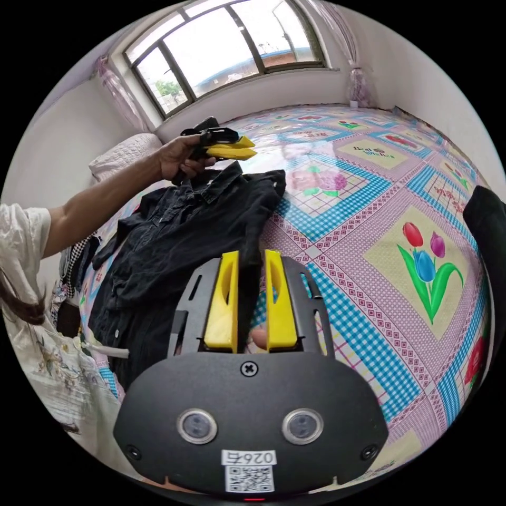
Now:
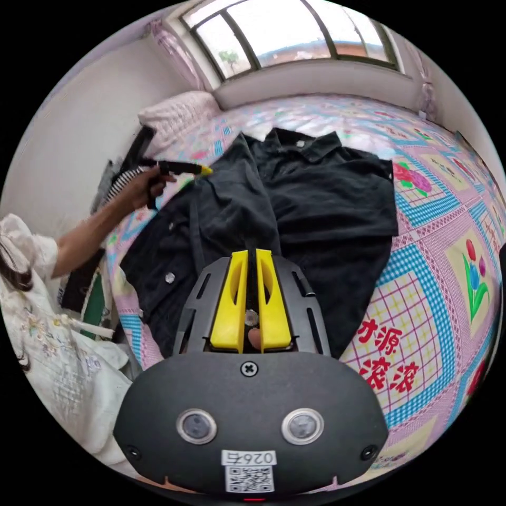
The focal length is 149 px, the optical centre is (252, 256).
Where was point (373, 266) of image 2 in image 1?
[247, 300]
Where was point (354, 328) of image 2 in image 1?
hidden
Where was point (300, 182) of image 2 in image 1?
[195, 230]
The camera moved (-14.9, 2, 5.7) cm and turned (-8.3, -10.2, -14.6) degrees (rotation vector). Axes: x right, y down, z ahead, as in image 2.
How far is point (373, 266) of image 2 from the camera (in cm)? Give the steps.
Same point in image 1: (247, 300)
Lens distortion: too large to triangulate
Depth by eye ≈ 16.6 cm
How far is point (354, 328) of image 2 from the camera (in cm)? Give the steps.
Same point in image 1: hidden, so can't triangulate
Depth by eye ≈ 14.6 cm
